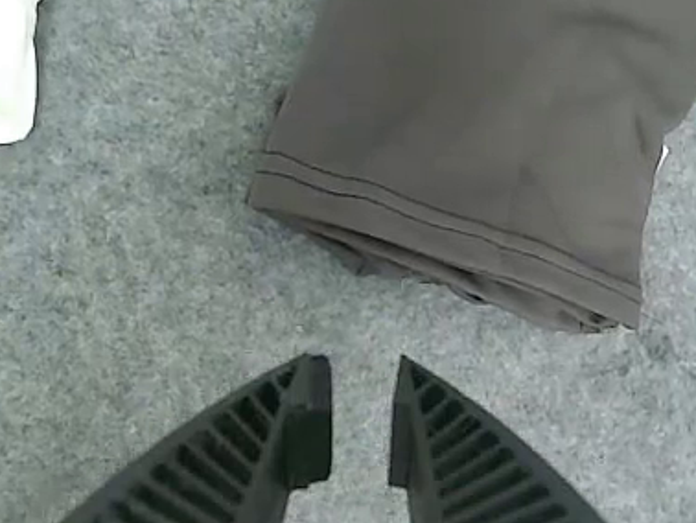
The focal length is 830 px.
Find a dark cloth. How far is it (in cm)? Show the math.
Location: (510, 46)
Opposite edges: (322, 6), (664, 132)
Span in the image = sqrt((664 - 322)**2 + (132 - 6)**2) = 364 px
Real span ~ 14.0 cm
Distance from the camera = focal length * real span / span in the image = 830 * 14.0 / 364 = 31.9 cm
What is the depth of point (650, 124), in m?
0.32
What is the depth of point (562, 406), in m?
0.33
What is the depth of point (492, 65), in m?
0.31
